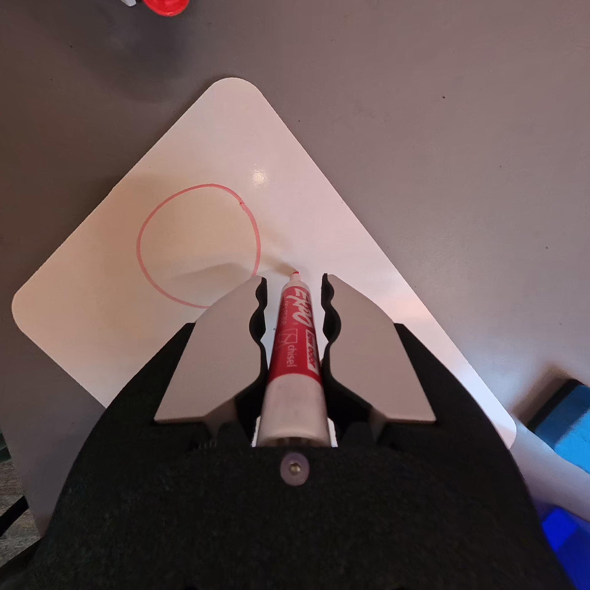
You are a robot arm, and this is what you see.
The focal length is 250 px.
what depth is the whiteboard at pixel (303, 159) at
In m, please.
0.154 m
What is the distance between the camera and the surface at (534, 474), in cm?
19.3 cm
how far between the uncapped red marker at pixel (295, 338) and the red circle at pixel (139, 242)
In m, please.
0.140 m
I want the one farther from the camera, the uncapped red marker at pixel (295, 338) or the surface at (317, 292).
the surface at (317, 292)
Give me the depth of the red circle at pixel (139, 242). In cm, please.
16.6 cm
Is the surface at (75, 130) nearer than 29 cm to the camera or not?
yes
